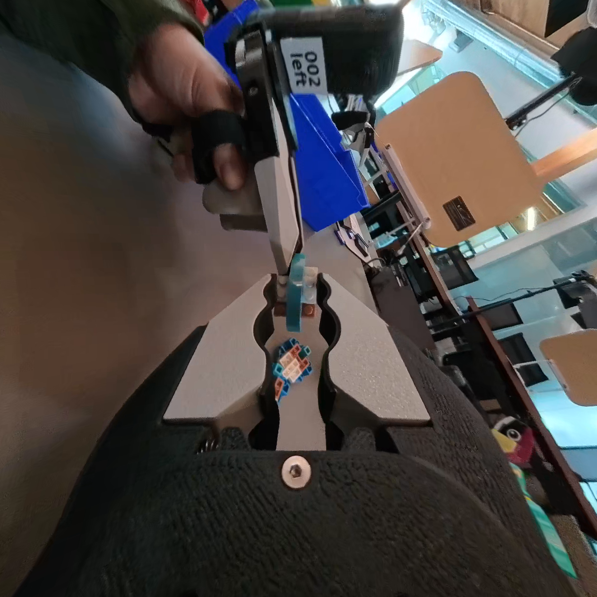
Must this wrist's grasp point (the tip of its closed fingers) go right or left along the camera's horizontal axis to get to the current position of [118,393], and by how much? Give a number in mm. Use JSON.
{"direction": "left", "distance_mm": 95}

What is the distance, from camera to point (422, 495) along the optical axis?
47 millimetres

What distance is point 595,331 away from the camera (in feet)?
3.679

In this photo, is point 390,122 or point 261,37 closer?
point 261,37

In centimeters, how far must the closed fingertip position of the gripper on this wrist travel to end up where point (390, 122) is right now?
61.7

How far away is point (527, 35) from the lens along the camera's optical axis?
379.7 centimetres

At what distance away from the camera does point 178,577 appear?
38 millimetres

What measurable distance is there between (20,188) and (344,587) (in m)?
0.213

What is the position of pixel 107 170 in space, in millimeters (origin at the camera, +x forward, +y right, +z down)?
(183, -140, -94)

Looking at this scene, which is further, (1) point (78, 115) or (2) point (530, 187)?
(2) point (530, 187)

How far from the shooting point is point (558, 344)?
1.207 meters

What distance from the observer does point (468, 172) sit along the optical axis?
1.790 ft

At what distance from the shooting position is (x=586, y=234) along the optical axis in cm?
304.8

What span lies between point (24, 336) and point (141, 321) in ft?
0.165

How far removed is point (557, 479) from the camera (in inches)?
44.38

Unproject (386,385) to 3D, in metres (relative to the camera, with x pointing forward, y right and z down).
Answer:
(0.072, 0.025, 0.025)

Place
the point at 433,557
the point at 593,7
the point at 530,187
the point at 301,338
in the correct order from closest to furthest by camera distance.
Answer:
1. the point at 433,557
2. the point at 301,338
3. the point at 530,187
4. the point at 593,7

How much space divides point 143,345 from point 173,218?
0.377ft

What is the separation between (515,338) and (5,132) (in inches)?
112.31

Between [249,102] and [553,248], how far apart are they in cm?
452.0

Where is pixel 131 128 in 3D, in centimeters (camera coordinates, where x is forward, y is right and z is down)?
(21.8, -14.5, -14.8)

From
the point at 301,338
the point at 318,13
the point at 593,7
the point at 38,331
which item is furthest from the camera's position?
the point at 593,7

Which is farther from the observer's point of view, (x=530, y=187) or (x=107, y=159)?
(x=530, y=187)

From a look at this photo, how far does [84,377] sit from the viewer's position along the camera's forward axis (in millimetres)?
125

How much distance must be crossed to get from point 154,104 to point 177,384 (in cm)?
19.3

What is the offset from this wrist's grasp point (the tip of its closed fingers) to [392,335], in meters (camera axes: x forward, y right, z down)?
(-0.063, 0.034, 0.027)

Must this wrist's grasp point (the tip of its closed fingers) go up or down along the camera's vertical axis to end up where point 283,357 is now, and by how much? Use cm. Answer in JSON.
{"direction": "down", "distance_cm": 6.7}
